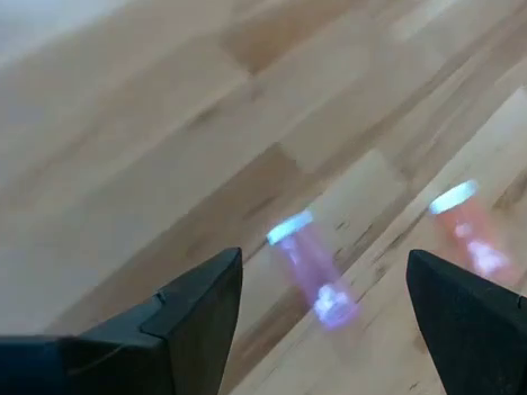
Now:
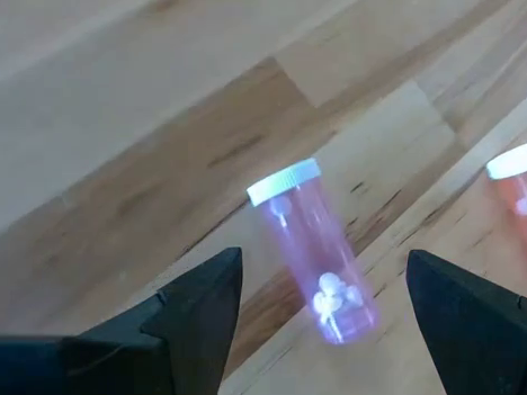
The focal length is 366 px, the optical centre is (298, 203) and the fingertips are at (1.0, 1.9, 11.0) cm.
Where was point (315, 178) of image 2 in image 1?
[311, 222]
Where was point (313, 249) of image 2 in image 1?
[313, 270]
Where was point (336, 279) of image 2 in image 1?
[329, 289]
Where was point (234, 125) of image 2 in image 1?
[255, 191]
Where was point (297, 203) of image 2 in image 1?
[300, 240]
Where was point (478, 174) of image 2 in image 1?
[426, 210]
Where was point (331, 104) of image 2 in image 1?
[320, 169]
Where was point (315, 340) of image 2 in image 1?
[319, 332]
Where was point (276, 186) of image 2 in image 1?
[285, 230]
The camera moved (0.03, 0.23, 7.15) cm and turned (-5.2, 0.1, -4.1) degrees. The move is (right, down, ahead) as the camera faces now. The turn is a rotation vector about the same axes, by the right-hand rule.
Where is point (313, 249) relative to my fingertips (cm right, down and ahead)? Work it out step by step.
Match in image 1: (313, 270)
Lens distortion: small
Corrected for the turn = (313, 270) rotated by (5.2, -0.1, 4.1) degrees = (309, 237)
Parallax in y = 237 - 249 = -12 px
Pixels from centre = 237 - 203 = 34 px
Depth = (focal length × move down - pixels from centre × move ahead) / parallax = (366 × 0.23 - 34 × 7.15) / (-12) = (84.18 - 243.1) / (-12) = -158.92 / (-12) = 13.2 cm
Right of the camera = (x - centre x) × depth / focal length = (313 - 298) × 13.2 / 366 = 0.5 cm
Down from the camera = (y - centre y) × depth / focal length = (249 - 203) × 13.2 / 366 = 1.7 cm
Offset = (right, down, depth) - fingertips = (0.5, 1.7, 13.2) - (1.0, 1.9, 11.0) = (-0.5, -0.2, 2.2) cm
Would closing now pinch that exact spot? no
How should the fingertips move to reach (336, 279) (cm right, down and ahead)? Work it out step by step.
Match in image 1: (329, 289)
Lens distortion: small
Corrected for the turn = (329, 289) rotated by (5.2, -0.1, 4.1) degrees = (323, 257)
Parallax in y = 257 - 279 = -22 px
Pixels from centre = 257 - 203 = 54 px
Depth = (focal length × move down - pixels from centre × move ahead) / parallax = (366 × 0.23 - 54 × 7.15) / (-22) = (84.18 - 386.1) / (-22) = -301.92 / (-22) = 13.7 cm
Right of the camera = (x - centre x) × depth / focal length = (336 - 298) × 13.7 / 366 = 1.4 cm
Down from the camera = (y - centre y) × depth / focal length = (279 - 203) × 13.7 / 366 = 2.8 cm
Offset = (right, down, depth) - fingertips = (1.4, 2.8, 13.7) - (1.0, 1.9, 11.0) = (0.4, 0.9, 2.7) cm
Would closing now pinch that exact spot? no
